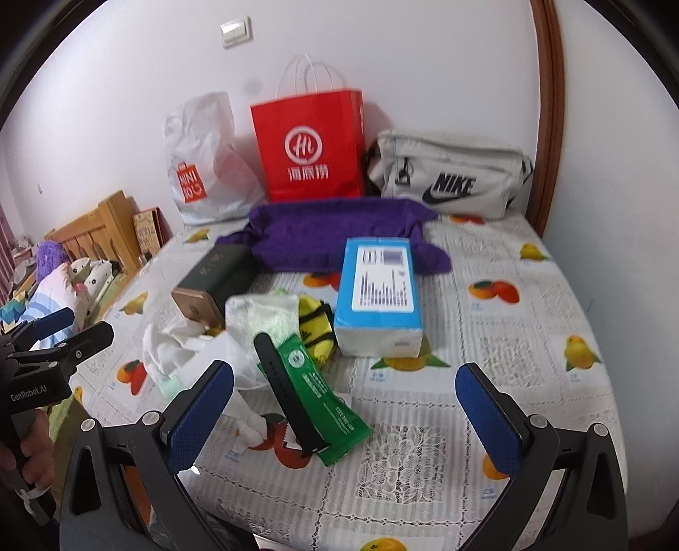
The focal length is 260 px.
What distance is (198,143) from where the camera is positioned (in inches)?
17.53

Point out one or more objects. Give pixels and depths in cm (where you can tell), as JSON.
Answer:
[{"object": "clear wrap", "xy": [261, 318]}, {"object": "grey Nike pouch", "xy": [450, 178], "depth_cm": 47.2}, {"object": "yellow-and-black sock", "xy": [316, 329], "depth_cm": 28.6}, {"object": "green sachet", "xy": [329, 403], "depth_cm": 22.6}, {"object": "blue tissue pack", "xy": [380, 293], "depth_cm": 27.8}, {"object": "black watch strap", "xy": [284, 394], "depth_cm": 23.1}]

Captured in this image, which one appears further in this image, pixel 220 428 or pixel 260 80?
pixel 260 80

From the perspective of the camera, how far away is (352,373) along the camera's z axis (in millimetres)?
269

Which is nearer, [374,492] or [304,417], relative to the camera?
[374,492]

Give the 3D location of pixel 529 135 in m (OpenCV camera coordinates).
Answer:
(0.489, -0.404, 0.474)

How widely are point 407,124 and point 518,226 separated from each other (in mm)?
361

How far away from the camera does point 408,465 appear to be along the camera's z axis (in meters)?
0.190

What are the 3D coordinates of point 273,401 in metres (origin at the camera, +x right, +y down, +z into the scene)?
(-0.075, 0.119, 0.249)

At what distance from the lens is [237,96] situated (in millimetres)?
521

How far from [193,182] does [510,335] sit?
67.5 centimetres

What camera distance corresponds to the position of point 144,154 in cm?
63.5

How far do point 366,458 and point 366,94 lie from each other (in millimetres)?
693

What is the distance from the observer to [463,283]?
0.362 meters

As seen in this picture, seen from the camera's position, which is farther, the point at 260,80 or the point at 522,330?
the point at 260,80

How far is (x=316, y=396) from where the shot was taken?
0.231 meters

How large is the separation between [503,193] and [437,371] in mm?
435

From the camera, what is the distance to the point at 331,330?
0.281 meters
